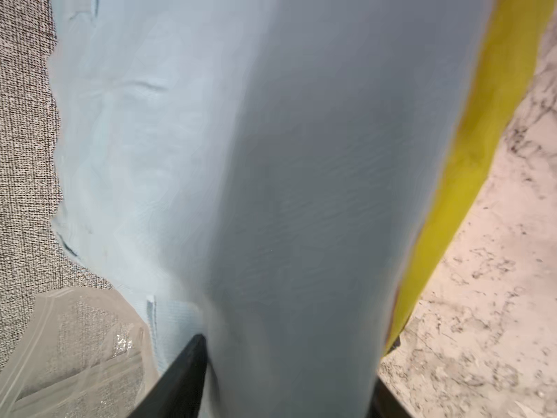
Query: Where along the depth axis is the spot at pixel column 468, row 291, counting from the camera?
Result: 7.0 inches, roughly.
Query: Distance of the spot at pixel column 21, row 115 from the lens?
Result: It's roughly 14.1 inches from the lens.
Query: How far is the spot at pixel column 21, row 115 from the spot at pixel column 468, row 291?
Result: They're about 24.6 inches apart.
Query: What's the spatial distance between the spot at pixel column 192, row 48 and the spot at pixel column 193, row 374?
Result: roughly 3.7 inches
